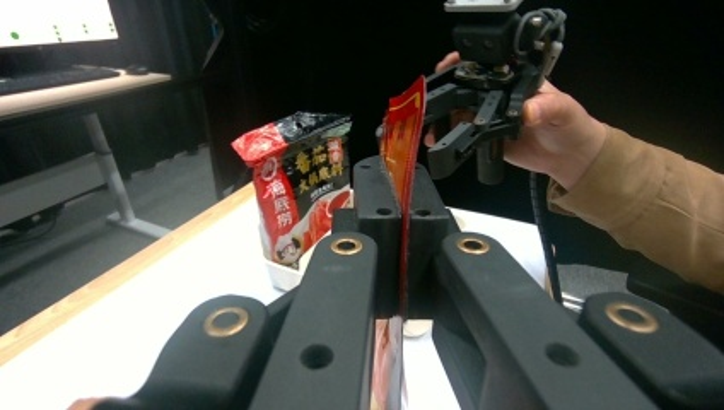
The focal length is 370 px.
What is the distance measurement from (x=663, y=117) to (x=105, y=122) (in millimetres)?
2544

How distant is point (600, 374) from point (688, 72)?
0.94 meters

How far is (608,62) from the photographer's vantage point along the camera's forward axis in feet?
2.51

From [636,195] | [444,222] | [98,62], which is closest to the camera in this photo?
[444,222]

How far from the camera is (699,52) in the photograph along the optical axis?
27.41 inches

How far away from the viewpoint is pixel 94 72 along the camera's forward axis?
1.46m

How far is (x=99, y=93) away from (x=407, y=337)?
128.2 centimetres

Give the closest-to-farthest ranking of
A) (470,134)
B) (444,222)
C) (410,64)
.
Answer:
1. (444,222)
2. (470,134)
3. (410,64)

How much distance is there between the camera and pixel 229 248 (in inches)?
22.12

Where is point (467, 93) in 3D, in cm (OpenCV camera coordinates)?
(8.4, -9.0, 29.7)

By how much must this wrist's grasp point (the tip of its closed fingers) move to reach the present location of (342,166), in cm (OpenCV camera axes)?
(-3.1, -4.7, 38.4)

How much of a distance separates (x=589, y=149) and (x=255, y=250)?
17.56 inches

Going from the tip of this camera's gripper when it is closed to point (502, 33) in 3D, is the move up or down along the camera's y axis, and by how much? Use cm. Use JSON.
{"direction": "up", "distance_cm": 11.6}

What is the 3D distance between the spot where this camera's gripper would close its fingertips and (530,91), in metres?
0.22

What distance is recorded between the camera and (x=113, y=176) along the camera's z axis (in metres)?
1.71

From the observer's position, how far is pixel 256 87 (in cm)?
159.1

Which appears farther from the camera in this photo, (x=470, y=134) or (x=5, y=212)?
(x=5, y=212)

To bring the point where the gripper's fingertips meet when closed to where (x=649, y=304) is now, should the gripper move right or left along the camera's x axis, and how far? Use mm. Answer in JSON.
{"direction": "right", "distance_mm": 42}

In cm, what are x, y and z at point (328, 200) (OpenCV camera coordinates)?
(-4.4, -0.6, 49.4)

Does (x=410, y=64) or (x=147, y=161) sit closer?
(x=410, y=64)

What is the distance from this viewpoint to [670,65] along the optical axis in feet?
2.37

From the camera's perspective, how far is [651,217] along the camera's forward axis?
1.084 feet

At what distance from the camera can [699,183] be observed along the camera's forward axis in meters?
0.33

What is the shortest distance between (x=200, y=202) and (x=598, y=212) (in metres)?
2.06

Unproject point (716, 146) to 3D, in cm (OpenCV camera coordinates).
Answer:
(70.7, -11.9, 73.5)

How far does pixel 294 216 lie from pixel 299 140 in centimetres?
9.0

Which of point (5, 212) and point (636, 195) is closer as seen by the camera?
point (636, 195)
